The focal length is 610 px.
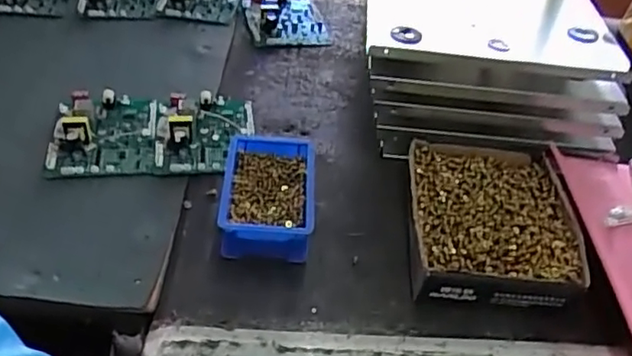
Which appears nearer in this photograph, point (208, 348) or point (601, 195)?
point (208, 348)

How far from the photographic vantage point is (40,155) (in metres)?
0.754

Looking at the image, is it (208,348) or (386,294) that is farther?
(386,294)

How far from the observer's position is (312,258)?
2.151 ft

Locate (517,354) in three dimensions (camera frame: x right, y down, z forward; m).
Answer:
(0.196, 0.171, 0.591)

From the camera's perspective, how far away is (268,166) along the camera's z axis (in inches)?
27.38

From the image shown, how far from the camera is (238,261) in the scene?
2.103ft

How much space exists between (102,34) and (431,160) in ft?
1.989

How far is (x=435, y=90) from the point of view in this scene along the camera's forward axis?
2.361 ft

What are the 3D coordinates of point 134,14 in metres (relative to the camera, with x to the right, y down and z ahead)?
(-0.306, -0.275, 1.023)

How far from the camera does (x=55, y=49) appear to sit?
97.5 centimetres

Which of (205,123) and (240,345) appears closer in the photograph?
(240,345)

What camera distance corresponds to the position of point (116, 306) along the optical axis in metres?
0.590

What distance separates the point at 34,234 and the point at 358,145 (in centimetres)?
40.2

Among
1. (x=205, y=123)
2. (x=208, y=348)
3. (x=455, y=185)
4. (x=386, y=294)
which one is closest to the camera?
(x=208, y=348)

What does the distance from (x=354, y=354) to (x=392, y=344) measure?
42mm

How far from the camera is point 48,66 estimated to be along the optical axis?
36.58 inches

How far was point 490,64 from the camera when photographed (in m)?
0.705

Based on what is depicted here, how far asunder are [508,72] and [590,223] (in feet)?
0.638

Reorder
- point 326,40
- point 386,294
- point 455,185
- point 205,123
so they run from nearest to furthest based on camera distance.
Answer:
point 386,294, point 455,185, point 205,123, point 326,40

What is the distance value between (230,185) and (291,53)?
1.056 feet

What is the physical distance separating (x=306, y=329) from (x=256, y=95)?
38.0 cm

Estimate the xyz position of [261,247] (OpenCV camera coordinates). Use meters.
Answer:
(-0.056, 0.072, 0.630)
